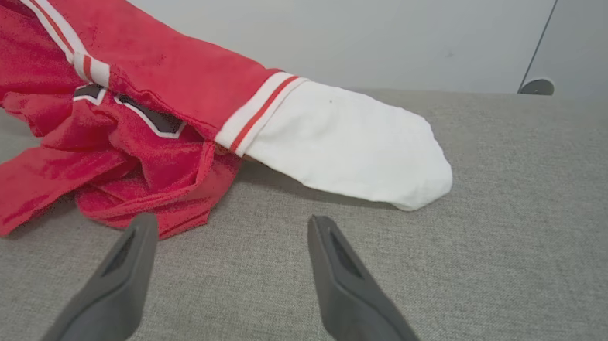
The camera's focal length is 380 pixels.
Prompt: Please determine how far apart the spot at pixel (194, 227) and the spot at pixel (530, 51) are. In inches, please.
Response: roughly 20in

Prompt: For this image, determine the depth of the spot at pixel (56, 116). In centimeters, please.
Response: roughly 22cm

